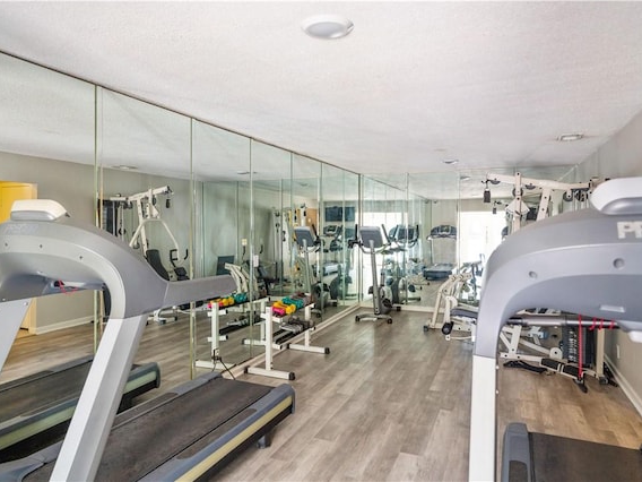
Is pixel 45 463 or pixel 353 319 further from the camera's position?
pixel 353 319

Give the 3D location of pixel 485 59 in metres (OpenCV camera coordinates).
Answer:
(0.86, -0.95, 2.22)

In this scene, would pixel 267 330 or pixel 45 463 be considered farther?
pixel 267 330

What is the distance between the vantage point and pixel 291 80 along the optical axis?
2.56m

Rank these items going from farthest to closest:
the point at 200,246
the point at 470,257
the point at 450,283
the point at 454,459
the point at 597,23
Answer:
the point at 470,257 > the point at 450,283 > the point at 200,246 > the point at 454,459 > the point at 597,23

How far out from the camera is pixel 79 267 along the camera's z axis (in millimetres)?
1616

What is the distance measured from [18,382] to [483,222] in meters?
6.50

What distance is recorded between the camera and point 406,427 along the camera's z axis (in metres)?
2.94

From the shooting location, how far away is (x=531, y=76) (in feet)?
8.09

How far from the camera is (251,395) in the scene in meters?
2.83

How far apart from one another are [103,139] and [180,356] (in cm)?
189

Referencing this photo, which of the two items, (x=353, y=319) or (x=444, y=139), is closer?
(x=444, y=139)

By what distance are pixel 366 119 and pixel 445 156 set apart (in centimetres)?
220

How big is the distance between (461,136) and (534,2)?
2.54 meters

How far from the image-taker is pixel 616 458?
84.3 inches

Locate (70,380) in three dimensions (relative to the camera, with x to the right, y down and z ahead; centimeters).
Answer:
(-170, 95, 286)

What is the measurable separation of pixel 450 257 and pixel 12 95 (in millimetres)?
6624

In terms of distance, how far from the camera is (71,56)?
2.21 m

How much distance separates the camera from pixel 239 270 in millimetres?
4437

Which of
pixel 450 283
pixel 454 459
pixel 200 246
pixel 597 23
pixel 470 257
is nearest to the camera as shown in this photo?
pixel 597 23

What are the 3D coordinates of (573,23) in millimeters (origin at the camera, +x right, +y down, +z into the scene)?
(1085, -935, 1820)

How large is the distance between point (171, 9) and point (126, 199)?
176 centimetres

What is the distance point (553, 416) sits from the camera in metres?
3.14
